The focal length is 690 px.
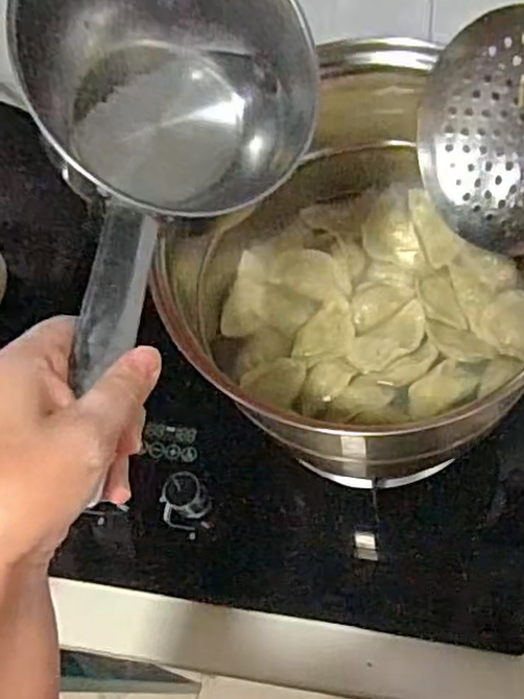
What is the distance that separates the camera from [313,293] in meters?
0.626

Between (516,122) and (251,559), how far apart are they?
0.447 m

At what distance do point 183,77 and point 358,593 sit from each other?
0.451 m

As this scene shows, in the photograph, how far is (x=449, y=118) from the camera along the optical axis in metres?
0.470

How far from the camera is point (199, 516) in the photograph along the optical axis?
686 millimetres

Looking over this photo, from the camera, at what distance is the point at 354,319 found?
1.988 ft

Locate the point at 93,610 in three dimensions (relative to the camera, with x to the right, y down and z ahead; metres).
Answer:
(-0.154, 0.248, 0.639)

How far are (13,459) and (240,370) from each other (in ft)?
1.047

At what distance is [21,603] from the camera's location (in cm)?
30.3

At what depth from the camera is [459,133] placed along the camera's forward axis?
471 mm

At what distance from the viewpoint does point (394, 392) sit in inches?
22.46

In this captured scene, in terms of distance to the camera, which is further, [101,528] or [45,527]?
[101,528]

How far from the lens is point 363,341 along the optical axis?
23.42 inches

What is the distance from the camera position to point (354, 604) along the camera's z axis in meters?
0.635

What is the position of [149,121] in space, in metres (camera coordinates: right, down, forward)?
(-0.060, -0.125, 0.457)

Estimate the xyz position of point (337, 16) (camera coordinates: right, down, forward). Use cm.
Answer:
(7.2, -26.9, 65.3)

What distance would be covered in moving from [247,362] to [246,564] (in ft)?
0.693

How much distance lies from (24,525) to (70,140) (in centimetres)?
24.3

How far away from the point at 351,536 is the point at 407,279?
0.832 feet
